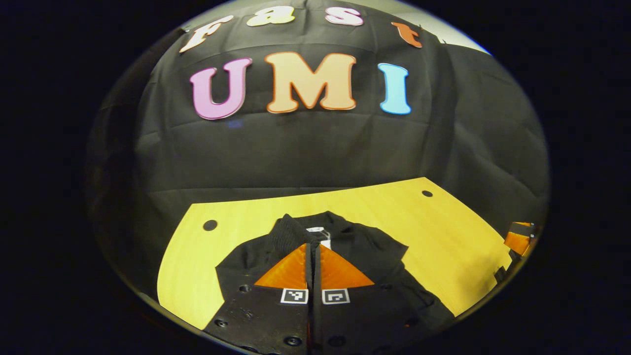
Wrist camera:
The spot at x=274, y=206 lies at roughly 0.48 m from the camera.
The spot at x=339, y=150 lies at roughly 0.60 m from the camera.
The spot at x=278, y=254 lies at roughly 0.29 m from the camera.
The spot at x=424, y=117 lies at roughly 0.55 m from the camera.
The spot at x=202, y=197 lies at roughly 0.61 m from the camera.
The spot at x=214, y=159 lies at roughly 0.55 m from the camera.
